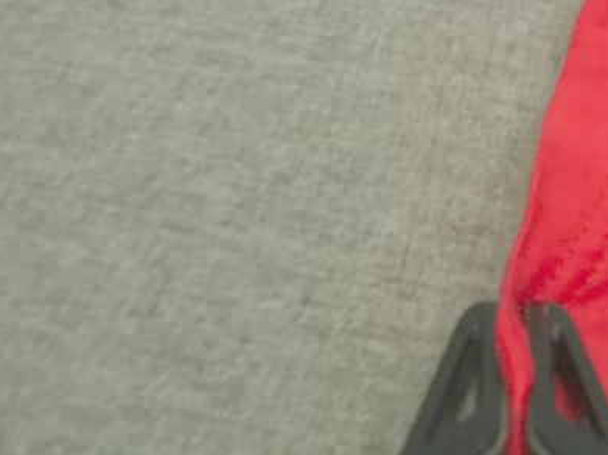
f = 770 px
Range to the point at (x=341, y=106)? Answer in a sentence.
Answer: The point at (x=341, y=106) appears at a camera distance of 5.2 in.
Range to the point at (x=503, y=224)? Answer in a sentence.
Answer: The point at (x=503, y=224) appears at a camera distance of 4.5 in.
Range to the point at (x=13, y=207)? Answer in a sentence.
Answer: The point at (x=13, y=207) appears at a camera distance of 4.9 in.
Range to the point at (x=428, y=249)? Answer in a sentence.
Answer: The point at (x=428, y=249) appears at a camera distance of 4.4 in.
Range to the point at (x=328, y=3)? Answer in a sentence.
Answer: The point at (x=328, y=3) appears at a camera distance of 5.9 in.
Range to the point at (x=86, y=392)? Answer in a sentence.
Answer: The point at (x=86, y=392) appears at a camera distance of 4.1 in.
